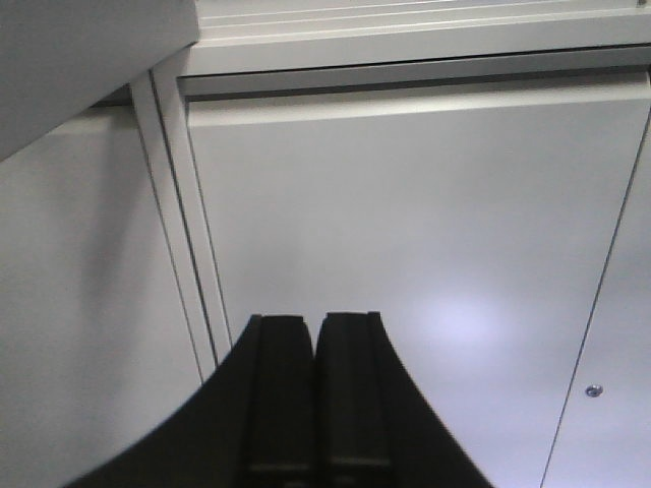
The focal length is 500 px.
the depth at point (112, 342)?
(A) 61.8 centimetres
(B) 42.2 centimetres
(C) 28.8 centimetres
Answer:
A
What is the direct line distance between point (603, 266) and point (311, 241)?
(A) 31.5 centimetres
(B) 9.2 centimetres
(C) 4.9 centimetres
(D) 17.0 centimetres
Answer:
A
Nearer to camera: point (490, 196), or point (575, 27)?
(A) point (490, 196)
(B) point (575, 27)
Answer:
B
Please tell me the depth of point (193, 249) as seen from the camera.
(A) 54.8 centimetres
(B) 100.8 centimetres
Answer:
A
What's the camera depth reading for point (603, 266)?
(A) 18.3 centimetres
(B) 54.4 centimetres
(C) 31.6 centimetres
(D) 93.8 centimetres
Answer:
B
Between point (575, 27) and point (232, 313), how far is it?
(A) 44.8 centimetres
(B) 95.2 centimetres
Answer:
A
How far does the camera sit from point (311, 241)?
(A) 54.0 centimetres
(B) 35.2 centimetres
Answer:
A
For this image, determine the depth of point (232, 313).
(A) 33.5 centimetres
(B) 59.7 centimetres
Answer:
B
